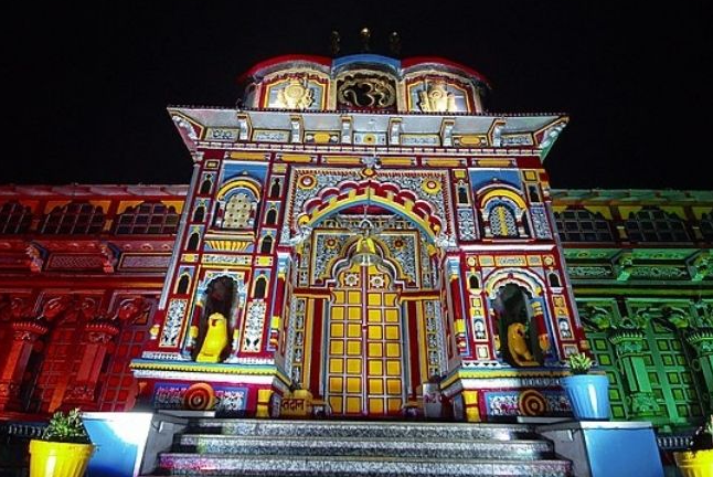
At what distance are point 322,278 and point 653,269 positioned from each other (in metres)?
8.81

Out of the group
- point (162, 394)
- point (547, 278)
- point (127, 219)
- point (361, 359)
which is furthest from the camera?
point (127, 219)

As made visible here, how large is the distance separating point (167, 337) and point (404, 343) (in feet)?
17.1

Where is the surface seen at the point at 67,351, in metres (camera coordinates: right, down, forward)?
(-7.44, 2.91, 11.24)

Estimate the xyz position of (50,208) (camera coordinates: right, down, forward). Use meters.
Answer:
(-8.62, -0.86, 12.21)

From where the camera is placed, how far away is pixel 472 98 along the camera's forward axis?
11356 mm

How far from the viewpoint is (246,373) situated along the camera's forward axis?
7424 mm

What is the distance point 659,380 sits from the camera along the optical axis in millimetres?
11019

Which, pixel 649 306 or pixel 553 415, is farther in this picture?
pixel 649 306

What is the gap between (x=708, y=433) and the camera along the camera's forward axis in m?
3.86

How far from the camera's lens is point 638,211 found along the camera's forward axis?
1243cm

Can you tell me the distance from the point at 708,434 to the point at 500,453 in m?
2.13

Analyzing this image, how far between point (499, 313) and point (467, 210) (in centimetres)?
225

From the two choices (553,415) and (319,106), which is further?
(319,106)

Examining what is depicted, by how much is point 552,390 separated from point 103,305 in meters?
10.6

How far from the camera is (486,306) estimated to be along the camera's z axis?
8.42 meters

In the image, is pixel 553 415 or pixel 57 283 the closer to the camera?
pixel 553 415

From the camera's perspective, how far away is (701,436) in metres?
3.88

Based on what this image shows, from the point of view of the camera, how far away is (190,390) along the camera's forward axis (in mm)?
7230

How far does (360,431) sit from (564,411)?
3.77 m

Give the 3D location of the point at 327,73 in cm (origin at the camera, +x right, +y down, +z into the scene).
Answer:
(-76, -429, 1133)

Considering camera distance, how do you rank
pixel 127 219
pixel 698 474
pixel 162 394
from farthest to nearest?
pixel 127 219, pixel 162 394, pixel 698 474

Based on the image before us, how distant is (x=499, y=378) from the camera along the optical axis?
24.8 feet
